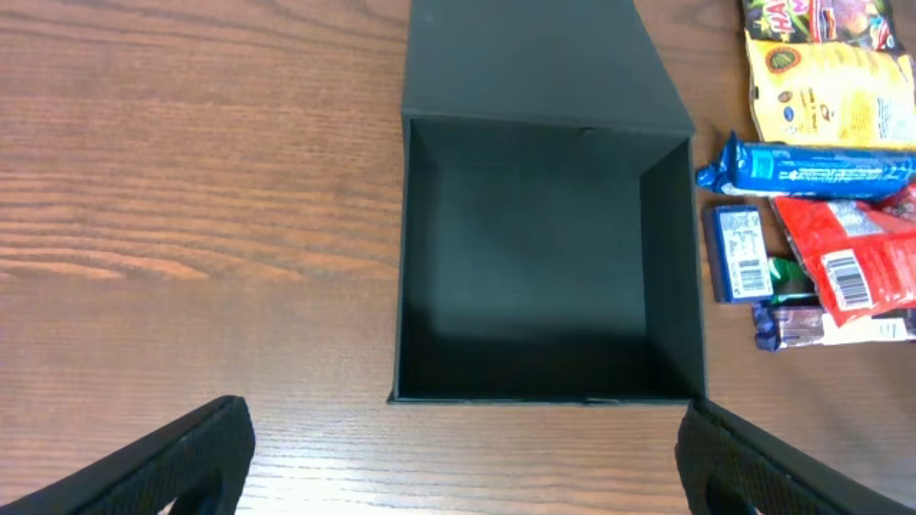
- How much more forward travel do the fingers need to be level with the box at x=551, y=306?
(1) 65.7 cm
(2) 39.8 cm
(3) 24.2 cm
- 3
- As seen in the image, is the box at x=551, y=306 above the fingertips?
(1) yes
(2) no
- 1
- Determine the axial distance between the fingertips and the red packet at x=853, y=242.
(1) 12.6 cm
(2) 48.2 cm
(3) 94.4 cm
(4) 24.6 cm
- 4
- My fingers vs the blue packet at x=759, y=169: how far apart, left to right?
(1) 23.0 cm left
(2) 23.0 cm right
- 2
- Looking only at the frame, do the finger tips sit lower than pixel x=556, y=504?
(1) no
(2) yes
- 1
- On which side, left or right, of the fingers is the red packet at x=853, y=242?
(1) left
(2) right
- 2
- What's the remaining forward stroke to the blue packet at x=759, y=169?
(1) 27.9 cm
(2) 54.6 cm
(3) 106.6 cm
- 1
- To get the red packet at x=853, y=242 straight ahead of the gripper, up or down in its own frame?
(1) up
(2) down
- 2
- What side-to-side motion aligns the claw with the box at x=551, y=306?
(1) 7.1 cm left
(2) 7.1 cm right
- 2
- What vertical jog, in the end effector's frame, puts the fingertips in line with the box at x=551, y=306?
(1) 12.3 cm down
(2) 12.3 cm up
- 1
